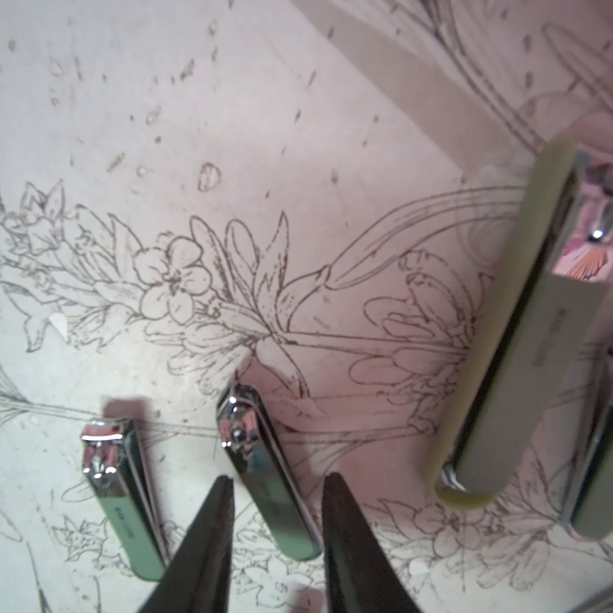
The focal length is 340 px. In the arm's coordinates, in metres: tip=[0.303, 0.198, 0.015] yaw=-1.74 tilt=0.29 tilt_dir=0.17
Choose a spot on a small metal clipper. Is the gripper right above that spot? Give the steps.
Small metal clipper: at (257, 462)
Spot straight below the gripper: (279, 496)
Gap right in the picture ≈ -0.005 m
Gap up in the picture ≈ 0.012 m
Picture right, in the arm's axes = (cos(yaw), sin(yaw)) = (cos(-1.74), sin(-1.74)) = (-0.168, -0.986)
Picture up, in the arm's axes = (-sin(yaw), cos(yaw)) = (0.986, -0.168)
Move = gap right × picture right + gap up × picture up = -0.005 × (-0.168, -0.986) + 0.012 × (0.986, -0.168) = (0.013, 0.003) m
Goal = tip + move = (0.303, 0.198) + (0.013, 0.003) = (0.316, 0.201) m
Length of the move = √(0.013² + 0.003²) = 0.013 m
Lined up (within 0.02 m)? 0.013 < 0.02, so yes
